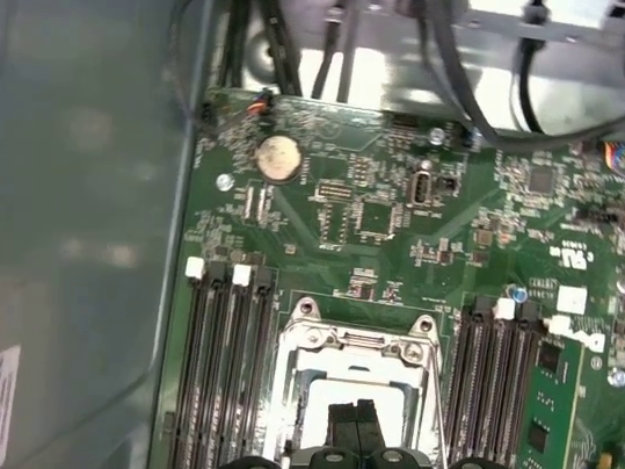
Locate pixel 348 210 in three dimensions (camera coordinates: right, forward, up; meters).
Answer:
(0.017, 0.214, 0.011)

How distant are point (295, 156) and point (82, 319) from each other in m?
0.110

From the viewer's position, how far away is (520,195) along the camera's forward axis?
211 millimetres

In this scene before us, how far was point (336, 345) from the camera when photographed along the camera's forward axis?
21.0 cm

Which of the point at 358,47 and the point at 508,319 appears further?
the point at 358,47

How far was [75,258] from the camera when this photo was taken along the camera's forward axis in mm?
133

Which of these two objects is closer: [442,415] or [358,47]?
[442,415]

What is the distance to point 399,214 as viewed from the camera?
0.699ft

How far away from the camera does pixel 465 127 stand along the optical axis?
211 mm

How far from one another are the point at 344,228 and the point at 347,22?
105mm

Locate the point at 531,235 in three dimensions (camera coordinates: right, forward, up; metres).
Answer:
(0.102, 0.211, 0.000)

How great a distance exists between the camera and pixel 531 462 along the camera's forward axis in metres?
0.193

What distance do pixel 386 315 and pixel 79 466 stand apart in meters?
0.133

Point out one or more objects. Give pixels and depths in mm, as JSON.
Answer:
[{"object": "green board", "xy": [353, 214], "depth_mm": 214}]

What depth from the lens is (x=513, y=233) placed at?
8.31 inches

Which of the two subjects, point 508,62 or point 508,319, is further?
point 508,62

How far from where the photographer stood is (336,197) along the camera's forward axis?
0.703 feet

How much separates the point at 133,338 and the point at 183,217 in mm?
60
